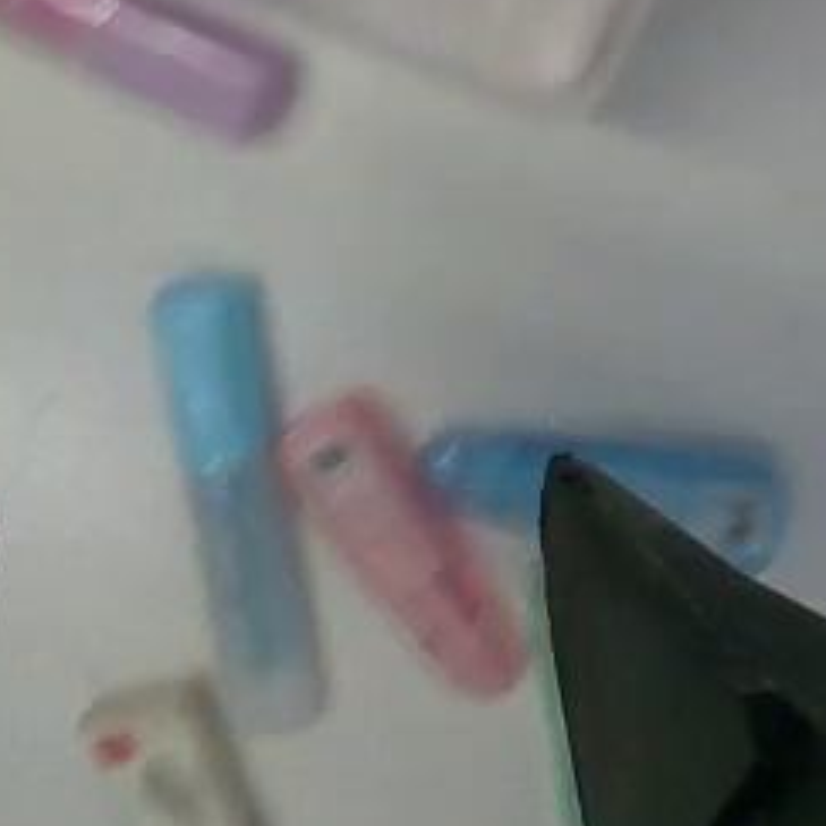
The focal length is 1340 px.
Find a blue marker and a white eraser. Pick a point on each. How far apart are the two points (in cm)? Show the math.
Blue marker: pixel (209, 341), depth ≈ 31.2 cm
White eraser: pixel (158, 735), depth ≈ 33.6 cm
Offset in the image plane ≈ 10.1 cm
Depth offset = 33.6 − 31.2 = 2.4 cm
Straight-line distance = √(offset in the image plane² + depth offset²) = √(10.1² + 2.4²) = 10.4 cm
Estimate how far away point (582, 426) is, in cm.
31.7
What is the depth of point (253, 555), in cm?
32.5
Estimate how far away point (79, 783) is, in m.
0.358
